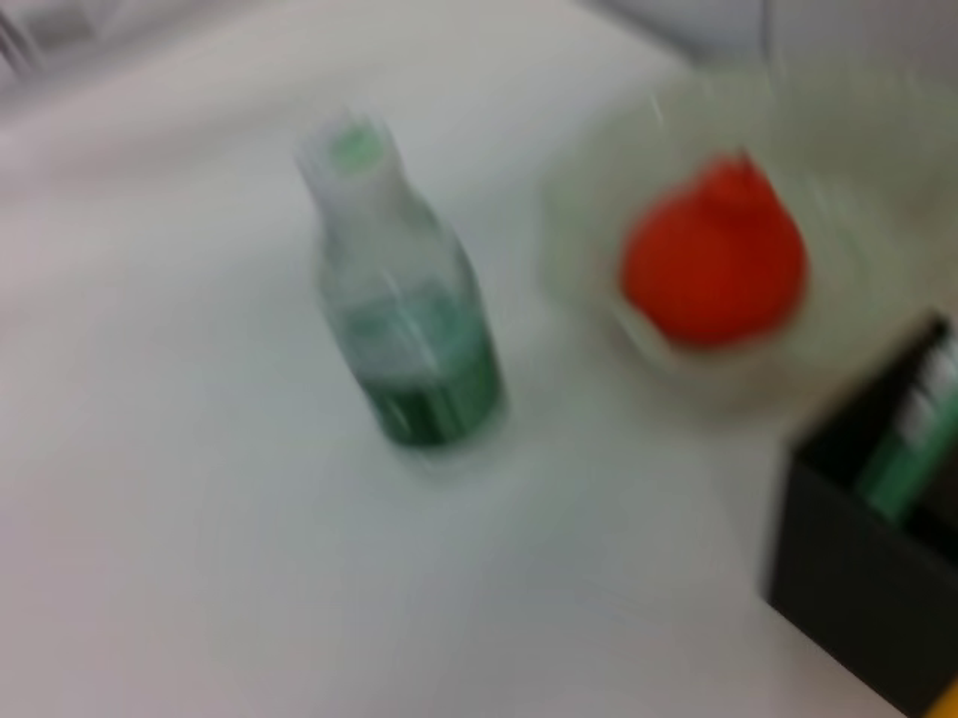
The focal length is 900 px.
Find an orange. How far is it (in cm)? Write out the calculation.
Position in the image: (711, 269)
Opposite edges: (647, 317), (786, 214)
Size in pixels = sqrt((786 - 647)**2 + (317 - 214)**2) = 173 px
True size ~ 7.5 cm
Distance from the camera = focal length * true size / size in pixels = 900 * 7.5 / 173 = 39.0 cm
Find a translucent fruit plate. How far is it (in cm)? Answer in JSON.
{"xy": [584, 210], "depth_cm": 47.5}
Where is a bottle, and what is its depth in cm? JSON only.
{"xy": [401, 320], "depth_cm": 32.9}
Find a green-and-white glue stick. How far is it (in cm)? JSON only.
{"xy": [913, 440], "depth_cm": 24.8}
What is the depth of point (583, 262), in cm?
45.9
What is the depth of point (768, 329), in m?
0.41
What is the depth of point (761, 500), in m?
0.37
